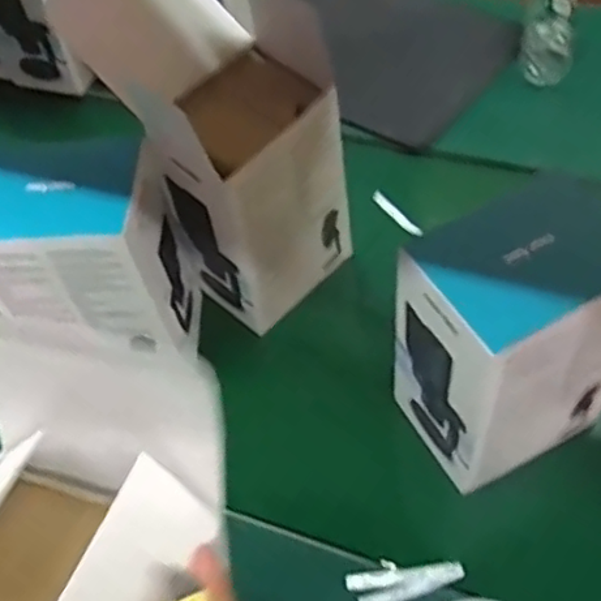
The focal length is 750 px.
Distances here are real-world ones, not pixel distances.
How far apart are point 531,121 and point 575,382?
0.482 metres

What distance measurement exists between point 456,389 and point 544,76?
1.830 feet

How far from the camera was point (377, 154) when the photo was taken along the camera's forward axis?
91.2cm

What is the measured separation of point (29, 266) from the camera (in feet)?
2.049

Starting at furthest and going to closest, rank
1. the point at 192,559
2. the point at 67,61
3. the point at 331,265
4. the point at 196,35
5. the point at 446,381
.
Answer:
1. the point at 67,61
2. the point at 331,265
3. the point at 196,35
4. the point at 446,381
5. the point at 192,559

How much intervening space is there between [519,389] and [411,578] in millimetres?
195

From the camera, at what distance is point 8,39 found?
41.59 inches

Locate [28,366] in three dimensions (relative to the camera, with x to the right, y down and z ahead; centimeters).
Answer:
(-15.3, 3.7, 41.6)

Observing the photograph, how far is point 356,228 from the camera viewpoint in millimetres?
883

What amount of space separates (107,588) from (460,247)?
335 mm

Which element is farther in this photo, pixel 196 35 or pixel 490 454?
pixel 196 35

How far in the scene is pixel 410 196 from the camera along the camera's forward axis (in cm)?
90.1

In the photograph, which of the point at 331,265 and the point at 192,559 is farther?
the point at 331,265

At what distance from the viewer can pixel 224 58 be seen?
2.365 feet

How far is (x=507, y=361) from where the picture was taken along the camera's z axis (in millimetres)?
508

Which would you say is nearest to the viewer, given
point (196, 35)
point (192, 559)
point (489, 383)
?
point (192, 559)

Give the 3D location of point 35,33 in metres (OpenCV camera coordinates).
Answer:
(-0.367, -0.370, 1.034)

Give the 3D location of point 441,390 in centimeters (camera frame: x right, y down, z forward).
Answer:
(11.3, 7.2, 60.2)

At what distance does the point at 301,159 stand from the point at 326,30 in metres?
0.313

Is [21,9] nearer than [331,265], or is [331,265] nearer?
[331,265]

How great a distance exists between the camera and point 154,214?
672 millimetres

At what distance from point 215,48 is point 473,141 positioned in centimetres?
37.9

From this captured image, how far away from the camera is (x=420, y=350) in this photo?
0.611m
